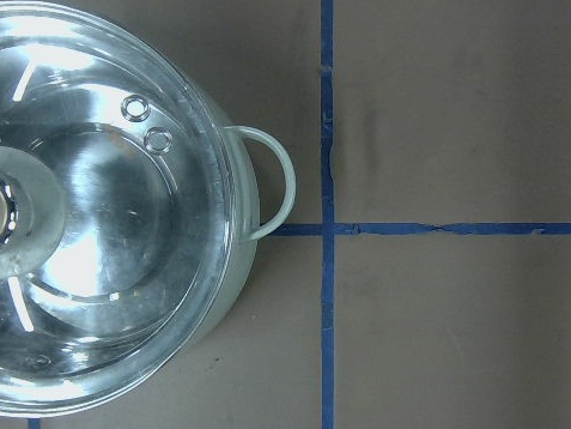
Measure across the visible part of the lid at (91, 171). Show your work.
Real span ≈ 22.7 cm
Edges: (91, 16), (91, 405)
Span in the image = 405 - 16 = 389 px
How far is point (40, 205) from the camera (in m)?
0.288
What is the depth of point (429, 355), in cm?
47.0
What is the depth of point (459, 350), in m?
0.471
